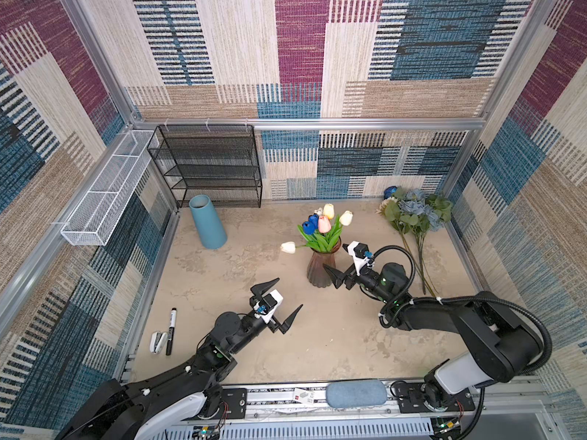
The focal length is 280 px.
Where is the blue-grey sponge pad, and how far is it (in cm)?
(344, 393), 73.5 cm
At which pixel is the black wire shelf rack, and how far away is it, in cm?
(220, 164), 112.1 cm
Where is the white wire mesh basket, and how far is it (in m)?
(94, 220), 0.716 m
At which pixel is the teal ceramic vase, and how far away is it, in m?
(212, 234), 1.050 m
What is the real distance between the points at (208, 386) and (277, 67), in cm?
87.1
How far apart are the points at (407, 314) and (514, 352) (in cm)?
22.5
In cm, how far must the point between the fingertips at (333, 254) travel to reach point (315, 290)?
18.1
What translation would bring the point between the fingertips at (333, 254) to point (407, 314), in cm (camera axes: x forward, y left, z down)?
-18.9, -15.2, 12.4
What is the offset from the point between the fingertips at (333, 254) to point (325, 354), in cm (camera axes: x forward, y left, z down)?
-0.7, 2.4, 30.1
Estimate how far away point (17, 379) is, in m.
0.556
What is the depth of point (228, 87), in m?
0.884
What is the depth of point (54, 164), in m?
0.654
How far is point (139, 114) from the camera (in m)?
0.942
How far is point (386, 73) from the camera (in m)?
0.867
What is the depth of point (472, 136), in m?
1.029
